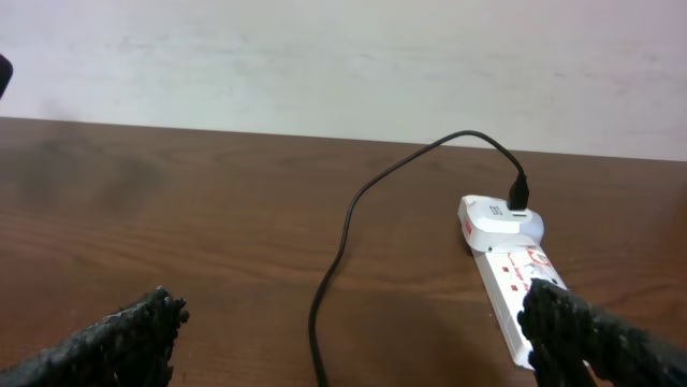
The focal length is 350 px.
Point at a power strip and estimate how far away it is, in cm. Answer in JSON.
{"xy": [501, 231], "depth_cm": 31.7}
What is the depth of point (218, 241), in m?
0.373
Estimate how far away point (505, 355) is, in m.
0.264
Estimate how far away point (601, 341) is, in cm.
6.6
